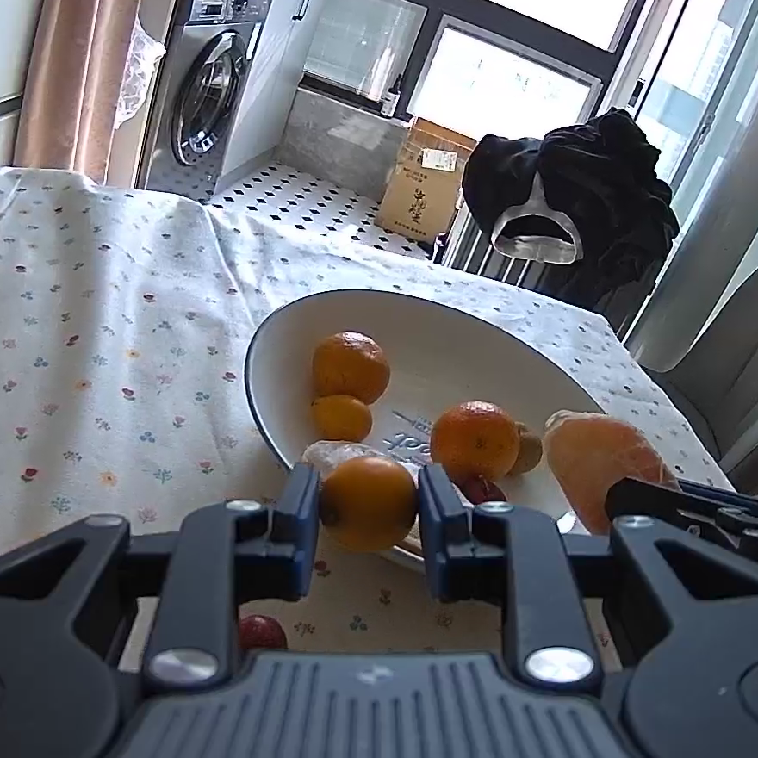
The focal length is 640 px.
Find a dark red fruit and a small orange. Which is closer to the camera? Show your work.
Dark red fruit: at (261, 632), depth ≈ 19.5 cm
Small orange: at (347, 363), depth ≈ 31.8 cm
Comparison: 19.5 < 31.8
Answer: dark red fruit
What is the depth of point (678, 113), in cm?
177.8
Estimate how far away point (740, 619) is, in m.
0.060
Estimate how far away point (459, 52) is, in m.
2.657
